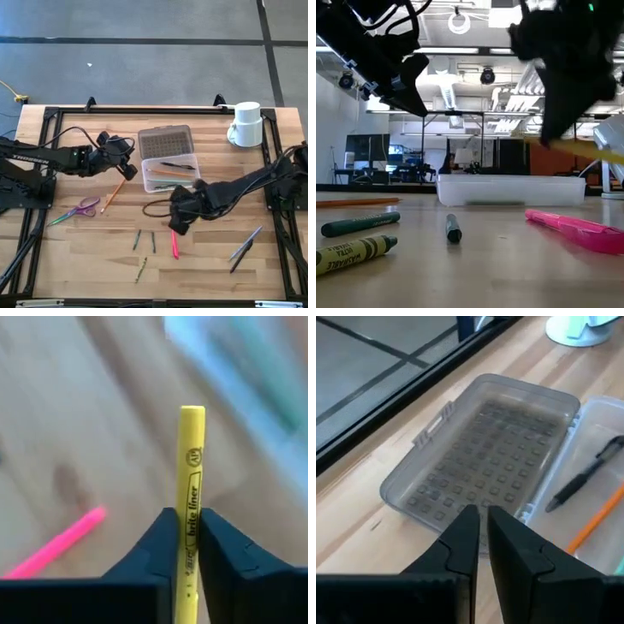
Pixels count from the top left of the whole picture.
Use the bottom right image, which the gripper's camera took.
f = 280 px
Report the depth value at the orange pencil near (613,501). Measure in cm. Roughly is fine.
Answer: 26 cm
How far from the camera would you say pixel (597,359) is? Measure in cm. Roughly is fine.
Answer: 41 cm
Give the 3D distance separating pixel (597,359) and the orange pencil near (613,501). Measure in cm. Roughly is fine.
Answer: 25 cm
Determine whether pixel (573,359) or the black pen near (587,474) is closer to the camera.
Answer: The black pen near (587,474)
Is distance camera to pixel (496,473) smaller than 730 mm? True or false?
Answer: True
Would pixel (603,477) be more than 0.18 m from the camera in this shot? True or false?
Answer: True
